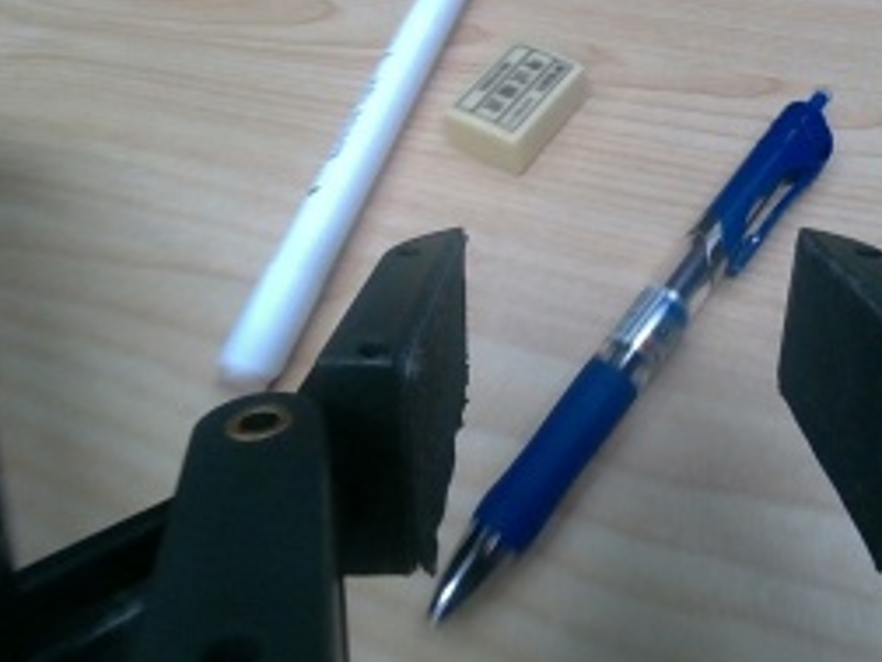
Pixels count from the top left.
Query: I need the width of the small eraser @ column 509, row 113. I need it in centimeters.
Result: Approx. 2.3 cm
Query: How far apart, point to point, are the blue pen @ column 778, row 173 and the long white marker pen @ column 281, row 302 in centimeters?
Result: Approx. 11.2 cm
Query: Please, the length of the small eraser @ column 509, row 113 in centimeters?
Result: Approx. 3.4 cm
